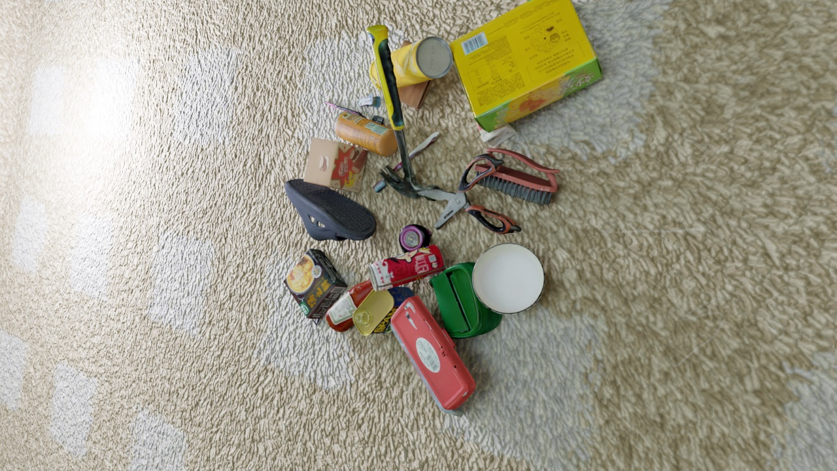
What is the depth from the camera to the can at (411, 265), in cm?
108.3
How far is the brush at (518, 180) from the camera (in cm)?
100.6
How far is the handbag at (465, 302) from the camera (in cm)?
105.5
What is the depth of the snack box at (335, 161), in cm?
123.8
